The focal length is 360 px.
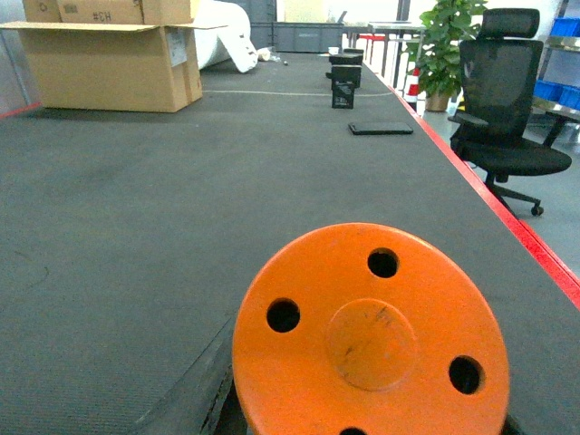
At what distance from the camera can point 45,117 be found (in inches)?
43.15

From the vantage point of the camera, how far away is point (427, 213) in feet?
2.025

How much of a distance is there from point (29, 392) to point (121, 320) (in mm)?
97

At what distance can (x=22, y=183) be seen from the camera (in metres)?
0.692

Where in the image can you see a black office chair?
[503,99]

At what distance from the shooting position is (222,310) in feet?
1.330

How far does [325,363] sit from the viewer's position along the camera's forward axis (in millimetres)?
68

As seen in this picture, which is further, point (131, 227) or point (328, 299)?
point (131, 227)

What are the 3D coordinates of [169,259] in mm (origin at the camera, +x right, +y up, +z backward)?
(-169, -44, -485)

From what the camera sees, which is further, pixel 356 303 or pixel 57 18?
pixel 57 18

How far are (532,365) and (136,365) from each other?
378mm

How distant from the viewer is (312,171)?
2.510 ft

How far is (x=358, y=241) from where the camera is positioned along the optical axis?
0.226 feet

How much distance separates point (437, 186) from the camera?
2.336 ft

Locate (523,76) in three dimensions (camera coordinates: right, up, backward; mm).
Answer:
(1296, 860, -2064)

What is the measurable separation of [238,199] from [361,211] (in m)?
0.214

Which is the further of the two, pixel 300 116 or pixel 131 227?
pixel 300 116

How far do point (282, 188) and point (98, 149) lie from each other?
0.487 m

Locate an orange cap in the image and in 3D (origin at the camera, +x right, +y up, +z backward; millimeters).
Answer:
(370,335), at (14, -20, -68)
